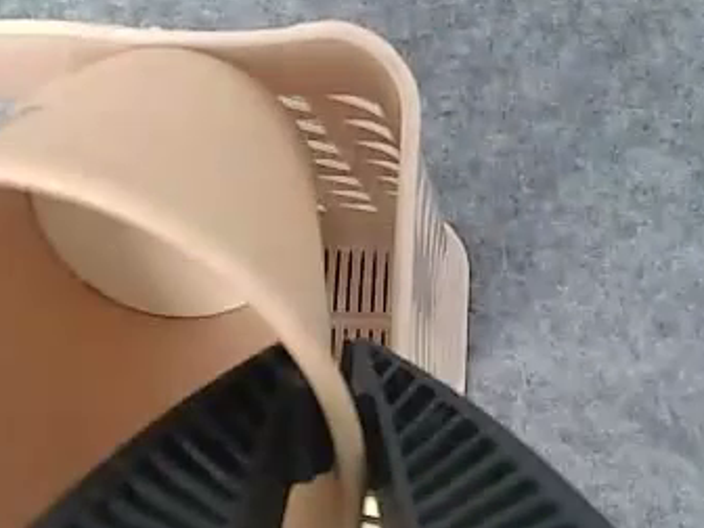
Input: Need depth of the spot at (669, 183) from the camera. Give it in centimeters.
Output: Roughly 29.6 centimeters.
Input: Compute the depth of the spot at (198, 459) in camera coordinates. Give it in centimeters.
Output: Roughly 10.6 centimeters.
Input: Estimate how far from the lens the spot at (550, 91) is. Give it in centimeters.
Output: Roughly 30.7 centimeters.
